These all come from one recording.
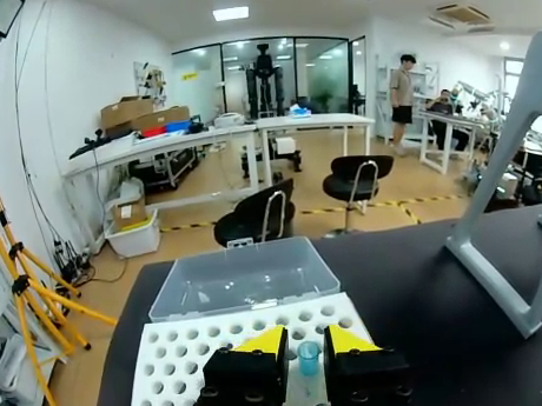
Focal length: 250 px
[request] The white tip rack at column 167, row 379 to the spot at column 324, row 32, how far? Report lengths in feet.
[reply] 20.0 ft
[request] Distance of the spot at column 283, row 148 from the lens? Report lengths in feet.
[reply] 9.8 ft
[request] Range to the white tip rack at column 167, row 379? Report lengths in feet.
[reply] 0.3 ft
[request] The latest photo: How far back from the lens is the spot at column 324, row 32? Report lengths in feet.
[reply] 15.0 ft
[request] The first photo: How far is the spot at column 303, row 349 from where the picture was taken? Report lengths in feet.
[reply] 0.3 ft
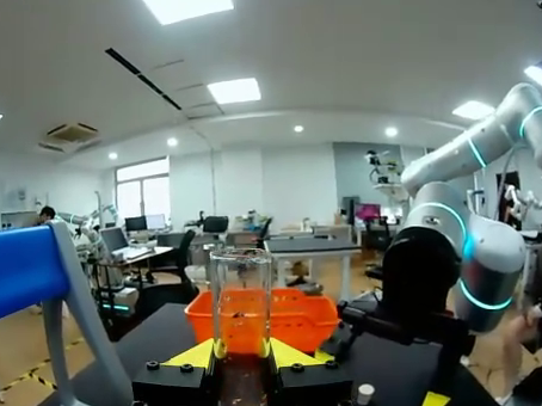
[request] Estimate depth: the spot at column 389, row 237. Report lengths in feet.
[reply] 13.2 ft
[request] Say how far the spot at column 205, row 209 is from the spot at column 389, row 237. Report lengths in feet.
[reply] 12.0 ft
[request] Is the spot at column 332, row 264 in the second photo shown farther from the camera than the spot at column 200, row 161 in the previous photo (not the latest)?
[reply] Yes
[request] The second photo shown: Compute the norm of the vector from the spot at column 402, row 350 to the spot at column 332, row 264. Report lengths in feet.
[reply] 14.1 ft
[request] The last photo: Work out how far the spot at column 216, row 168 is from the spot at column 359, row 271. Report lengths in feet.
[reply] 11.4 ft
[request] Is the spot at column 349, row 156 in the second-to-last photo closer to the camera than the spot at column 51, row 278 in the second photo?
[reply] No
